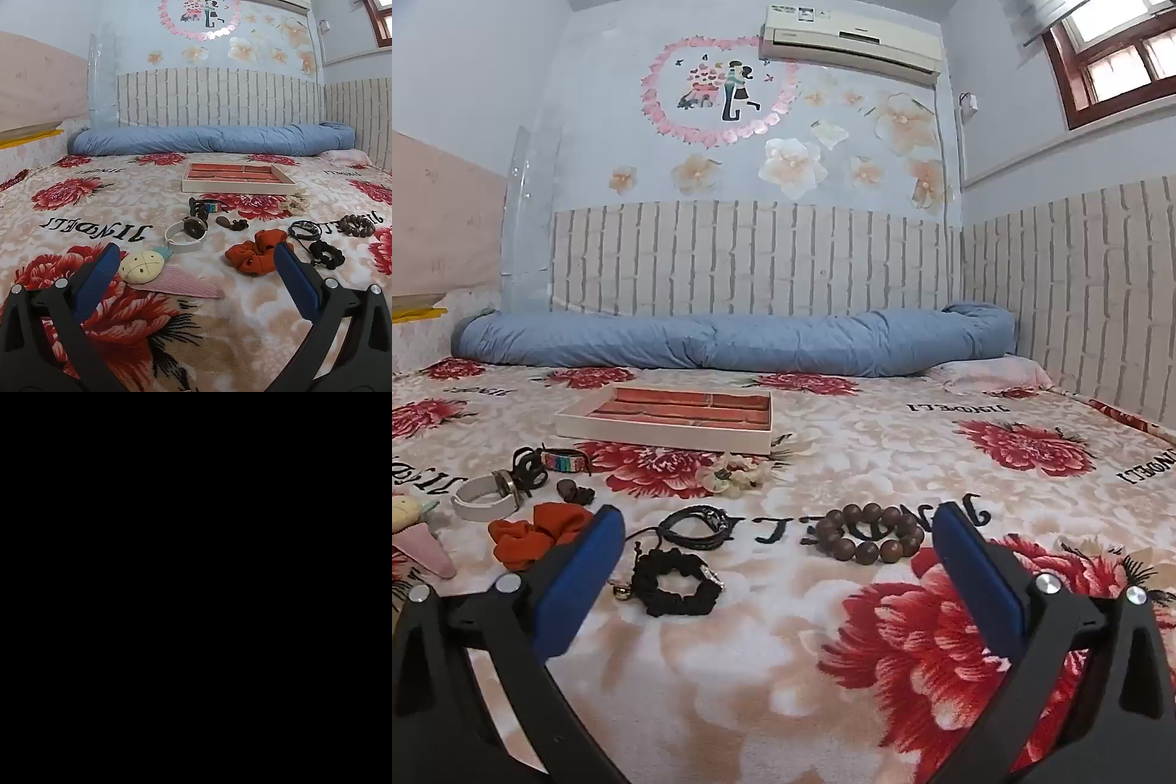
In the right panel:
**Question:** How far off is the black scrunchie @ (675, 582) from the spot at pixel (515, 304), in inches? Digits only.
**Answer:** 65.7

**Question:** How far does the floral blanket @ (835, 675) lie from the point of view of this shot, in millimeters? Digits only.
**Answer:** 157

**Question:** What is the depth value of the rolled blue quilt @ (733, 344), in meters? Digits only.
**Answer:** 1.071

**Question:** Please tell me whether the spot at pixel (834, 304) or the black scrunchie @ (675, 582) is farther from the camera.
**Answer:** spot at pixel (834, 304)

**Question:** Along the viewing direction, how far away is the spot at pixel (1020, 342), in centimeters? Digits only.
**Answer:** 112.6

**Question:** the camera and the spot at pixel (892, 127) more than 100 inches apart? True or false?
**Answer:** False

